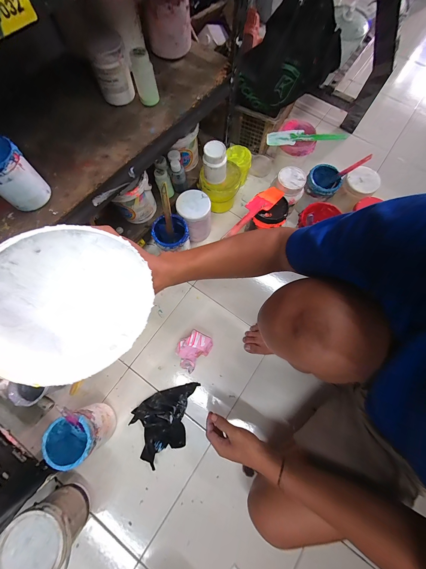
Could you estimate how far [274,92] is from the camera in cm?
66.5

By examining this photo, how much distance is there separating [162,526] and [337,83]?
4.850 feet

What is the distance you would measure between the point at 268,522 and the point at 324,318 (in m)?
0.490

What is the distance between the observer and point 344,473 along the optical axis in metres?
0.426

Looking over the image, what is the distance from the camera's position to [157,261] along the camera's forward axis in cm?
32.2

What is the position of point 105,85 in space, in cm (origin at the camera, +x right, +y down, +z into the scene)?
(-22.5, -41.6, 47.7)

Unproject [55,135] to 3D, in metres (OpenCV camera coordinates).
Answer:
(-0.344, -0.323, 0.496)

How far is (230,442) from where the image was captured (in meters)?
0.436

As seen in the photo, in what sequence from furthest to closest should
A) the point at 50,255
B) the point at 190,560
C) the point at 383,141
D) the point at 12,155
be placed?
the point at 383,141 > the point at 190,560 > the point at 12,155 > the point at 50,255

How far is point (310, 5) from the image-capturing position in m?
0.512

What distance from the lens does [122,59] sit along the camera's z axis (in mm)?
450

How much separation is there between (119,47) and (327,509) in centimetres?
88.5

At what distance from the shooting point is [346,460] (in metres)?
0.427

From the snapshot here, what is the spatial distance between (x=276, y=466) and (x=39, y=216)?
0.627m

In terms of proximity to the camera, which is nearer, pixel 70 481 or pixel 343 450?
pixel 343 450

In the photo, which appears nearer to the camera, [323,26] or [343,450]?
[343,450]

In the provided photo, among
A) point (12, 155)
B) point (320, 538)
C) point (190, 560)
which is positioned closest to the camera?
point (12, 155)

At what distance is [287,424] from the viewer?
61.6 cm

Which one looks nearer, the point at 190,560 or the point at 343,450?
the point at 343,450

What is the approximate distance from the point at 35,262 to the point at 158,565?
75.1cm

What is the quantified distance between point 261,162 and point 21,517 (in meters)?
1.159

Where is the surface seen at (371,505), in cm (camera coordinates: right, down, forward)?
(24.5, 34.1, 35.2)

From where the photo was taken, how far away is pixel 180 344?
632mm
